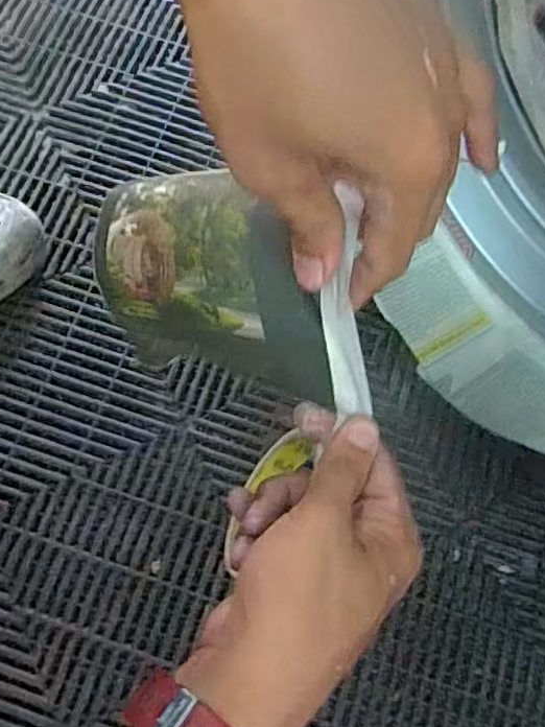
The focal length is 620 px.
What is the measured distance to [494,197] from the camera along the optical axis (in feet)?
1.597

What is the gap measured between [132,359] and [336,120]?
47.6 centimetres

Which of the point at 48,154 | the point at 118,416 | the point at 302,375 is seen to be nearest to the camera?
the point at 302,375

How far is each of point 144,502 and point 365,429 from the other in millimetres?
347

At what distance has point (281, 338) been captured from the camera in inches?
12.17

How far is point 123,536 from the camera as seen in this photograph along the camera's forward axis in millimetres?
578

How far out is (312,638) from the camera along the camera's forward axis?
240 millimetres

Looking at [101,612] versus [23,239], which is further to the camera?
[23,239]

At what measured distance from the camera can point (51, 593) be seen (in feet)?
1.839

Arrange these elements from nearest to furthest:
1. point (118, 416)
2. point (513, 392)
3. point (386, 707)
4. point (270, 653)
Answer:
point (270, 653)
point (513, 392)
point (386, 707)
point (118, 416)

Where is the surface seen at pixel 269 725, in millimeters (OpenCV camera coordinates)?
(-1, 133, 229)

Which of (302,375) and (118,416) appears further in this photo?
(118,416)

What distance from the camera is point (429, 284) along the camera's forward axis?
0.504 metres

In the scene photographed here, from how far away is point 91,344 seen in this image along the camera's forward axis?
2.086 ft

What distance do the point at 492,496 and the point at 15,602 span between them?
1.497 ft

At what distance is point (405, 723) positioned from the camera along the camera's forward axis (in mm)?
539

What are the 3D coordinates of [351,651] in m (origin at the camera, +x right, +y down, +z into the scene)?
(0.031, 0.115, 0.247)

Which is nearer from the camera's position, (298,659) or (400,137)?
(400,137)

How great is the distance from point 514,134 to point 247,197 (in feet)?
0.962

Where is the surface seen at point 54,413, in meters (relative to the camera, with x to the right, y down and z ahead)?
(-0.214, 0.049, 0.609)

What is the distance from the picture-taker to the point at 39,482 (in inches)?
23.07

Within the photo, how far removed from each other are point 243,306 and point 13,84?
1.929 feet

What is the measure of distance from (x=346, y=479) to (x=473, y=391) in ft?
0.690
